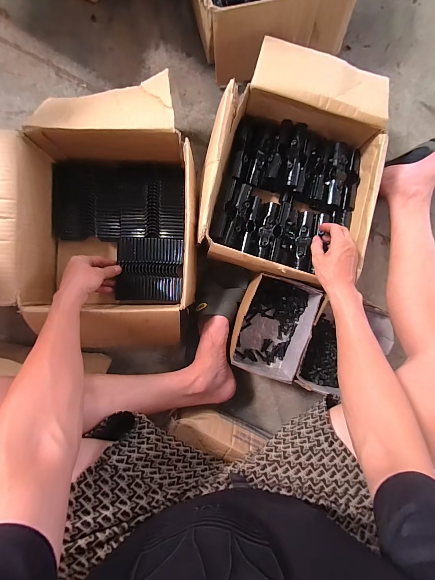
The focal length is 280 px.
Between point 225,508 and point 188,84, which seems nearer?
point 225,508

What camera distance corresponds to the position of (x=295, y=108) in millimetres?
579

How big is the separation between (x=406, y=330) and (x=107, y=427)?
52.7cm

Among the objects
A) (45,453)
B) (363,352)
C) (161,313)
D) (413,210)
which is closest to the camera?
(45,453)

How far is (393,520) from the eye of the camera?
265mm

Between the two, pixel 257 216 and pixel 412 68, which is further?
pixel 412 68

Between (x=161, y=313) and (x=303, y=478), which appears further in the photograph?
(x=161, y=313)

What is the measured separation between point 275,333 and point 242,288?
0.437 ft

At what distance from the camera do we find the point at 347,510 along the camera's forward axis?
0.401 meters

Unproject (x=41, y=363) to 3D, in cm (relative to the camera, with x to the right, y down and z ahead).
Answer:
(-21.6, 8.9, 35.9)

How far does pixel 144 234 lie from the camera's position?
1.964 feet

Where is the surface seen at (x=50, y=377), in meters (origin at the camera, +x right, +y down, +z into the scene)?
(-0.197, 0.103, 0.344)

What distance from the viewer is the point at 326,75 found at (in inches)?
21.13

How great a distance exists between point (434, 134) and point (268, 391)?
722mm

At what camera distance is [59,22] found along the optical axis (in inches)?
24.50

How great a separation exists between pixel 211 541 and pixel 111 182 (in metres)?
0.631

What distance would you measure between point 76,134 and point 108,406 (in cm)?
47.3

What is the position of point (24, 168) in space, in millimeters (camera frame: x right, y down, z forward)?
(-334, -211, 501)

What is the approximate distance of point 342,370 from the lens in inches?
16.85

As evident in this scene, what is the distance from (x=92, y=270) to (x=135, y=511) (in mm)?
374

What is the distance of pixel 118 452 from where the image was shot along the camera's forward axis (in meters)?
0.414

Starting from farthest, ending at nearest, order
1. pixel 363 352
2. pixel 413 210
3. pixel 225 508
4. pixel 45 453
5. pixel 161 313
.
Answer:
pixel 413 210
pixel 161 313
pixel 363 352
pixel 225 508
pixel 45 453

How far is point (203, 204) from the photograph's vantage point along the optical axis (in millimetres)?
530
